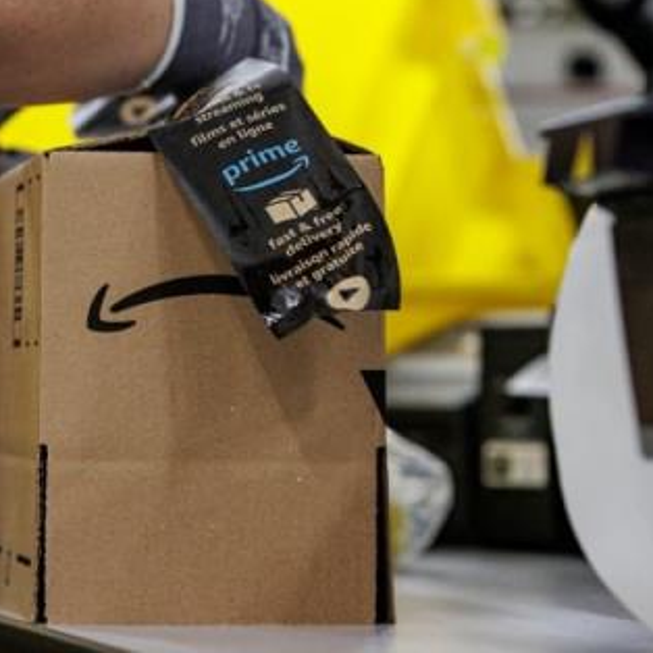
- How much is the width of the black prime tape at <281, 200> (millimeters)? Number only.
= 72
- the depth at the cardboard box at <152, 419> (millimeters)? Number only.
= 1505
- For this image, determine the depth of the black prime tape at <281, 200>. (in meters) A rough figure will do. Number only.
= 1.46
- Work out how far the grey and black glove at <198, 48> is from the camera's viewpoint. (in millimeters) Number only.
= 1591
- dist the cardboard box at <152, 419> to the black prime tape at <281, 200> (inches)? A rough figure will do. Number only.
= 5
